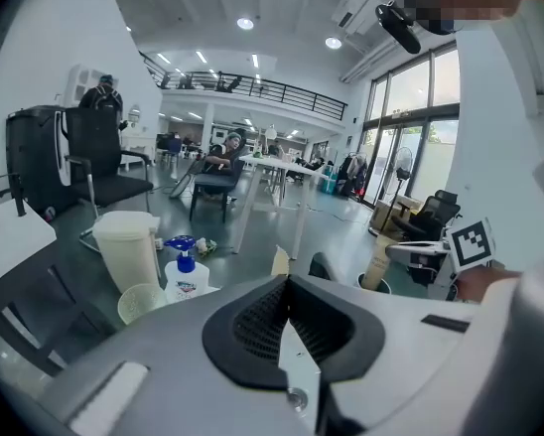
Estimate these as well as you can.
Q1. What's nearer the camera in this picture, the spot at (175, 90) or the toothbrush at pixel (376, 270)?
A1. the toothbrush at pixel (376, 270)

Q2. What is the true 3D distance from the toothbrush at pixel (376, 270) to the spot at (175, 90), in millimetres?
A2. 7243 millimetres

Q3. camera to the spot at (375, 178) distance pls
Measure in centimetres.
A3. 350.7 centimetres

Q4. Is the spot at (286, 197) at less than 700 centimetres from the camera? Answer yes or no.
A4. yes

